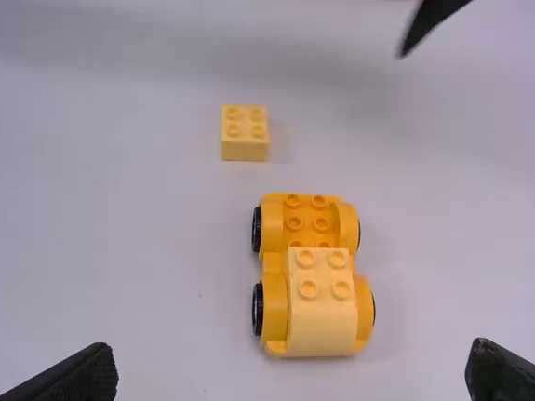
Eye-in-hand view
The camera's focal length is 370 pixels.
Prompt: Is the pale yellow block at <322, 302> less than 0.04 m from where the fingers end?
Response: No.

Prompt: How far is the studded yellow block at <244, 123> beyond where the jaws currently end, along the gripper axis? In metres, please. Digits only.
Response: 0.184

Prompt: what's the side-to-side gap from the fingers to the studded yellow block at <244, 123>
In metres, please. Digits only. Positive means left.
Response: 0.031

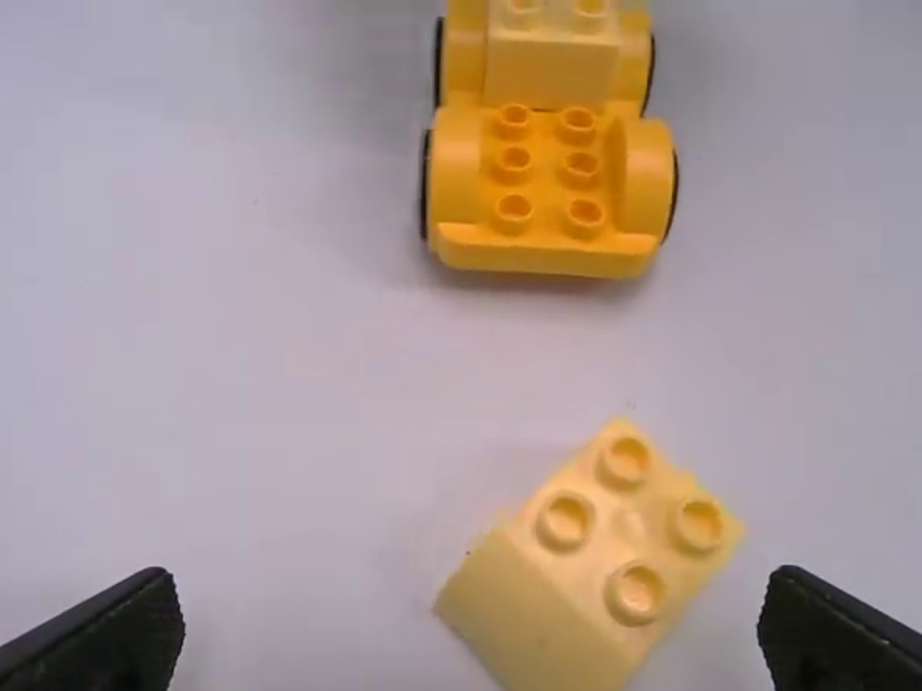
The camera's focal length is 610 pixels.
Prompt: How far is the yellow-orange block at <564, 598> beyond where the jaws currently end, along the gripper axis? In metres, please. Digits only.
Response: 0.005

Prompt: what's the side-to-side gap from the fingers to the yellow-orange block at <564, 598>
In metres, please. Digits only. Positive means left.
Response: -0.015

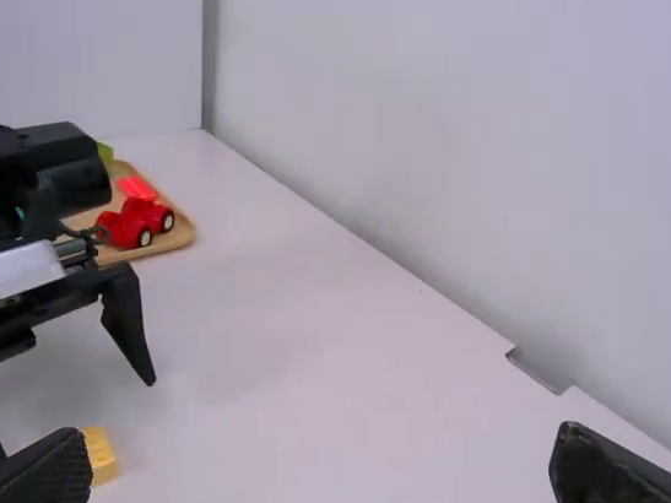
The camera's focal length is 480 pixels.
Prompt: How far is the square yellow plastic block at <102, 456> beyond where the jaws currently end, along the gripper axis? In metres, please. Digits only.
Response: 0.168

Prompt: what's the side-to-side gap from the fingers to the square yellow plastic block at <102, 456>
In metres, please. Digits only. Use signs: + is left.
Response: 0.147

